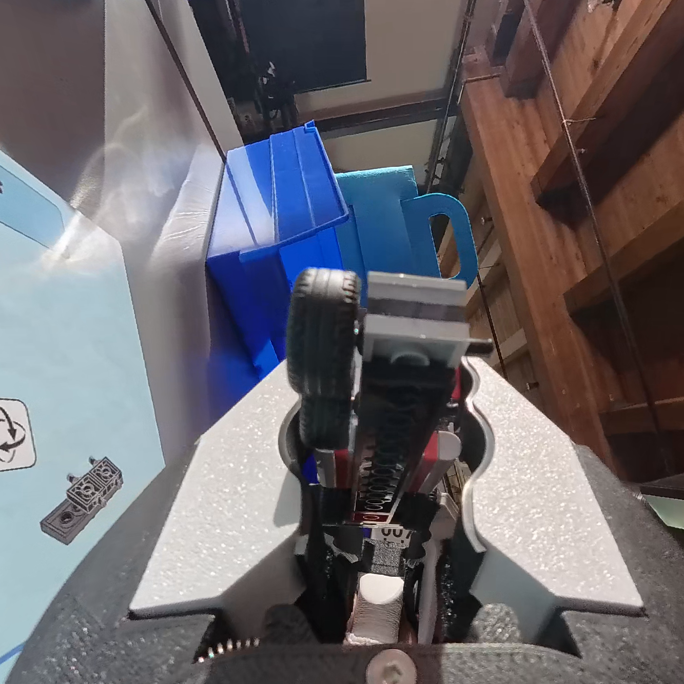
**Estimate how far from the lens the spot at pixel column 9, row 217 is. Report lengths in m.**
0.126

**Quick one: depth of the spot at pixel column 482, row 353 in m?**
0.122

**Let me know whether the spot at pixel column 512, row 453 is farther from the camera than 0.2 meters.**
Nope

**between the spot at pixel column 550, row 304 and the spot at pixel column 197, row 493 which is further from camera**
spot at pixel column 550, row 304

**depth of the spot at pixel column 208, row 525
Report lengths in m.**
0.073

